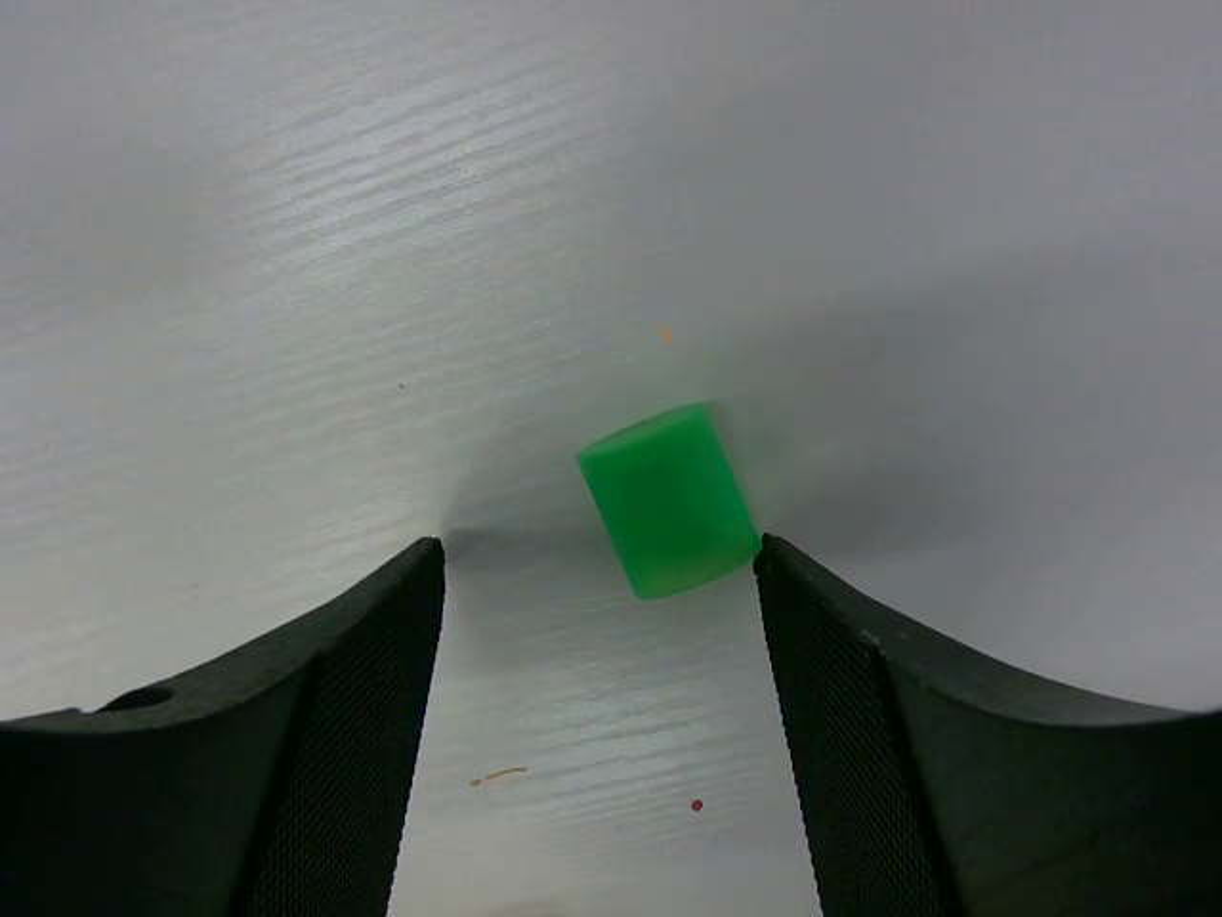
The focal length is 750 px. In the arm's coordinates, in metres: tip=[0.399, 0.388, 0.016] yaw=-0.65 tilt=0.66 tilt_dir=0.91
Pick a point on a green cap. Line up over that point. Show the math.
Green cap: pixel (659, 476)
Spot straight below the gripper: (597, 557)
Error right in the picture ≈ 0.012 m
Error up in the picture ≈ 0.019 m
Picture right, in the arm's axes = (cos(yaw), sin(yaw)) = (cos(-0.65), sin(-0.65)) = (0.796, -0.605)
Picture up, in the arm's axes = (-sin(yaw), cos(yaw)) = (0.605, 0.796)
Move = error right · picture right + error up · picture up = 0.012 · (0.796, -0.605) + 0.019 · (0.605, 0.796) = (0.021, 0.008) m
Goal = tip + move = (0.399, 0.388) + (0.021, 0.008) = (0.420, 0.396) m
Length of the move = √(0.021² + 0.008²) = 0.022 m
Already lined up (within 0.02 m)? 0.022 ≥ 0.02, so no
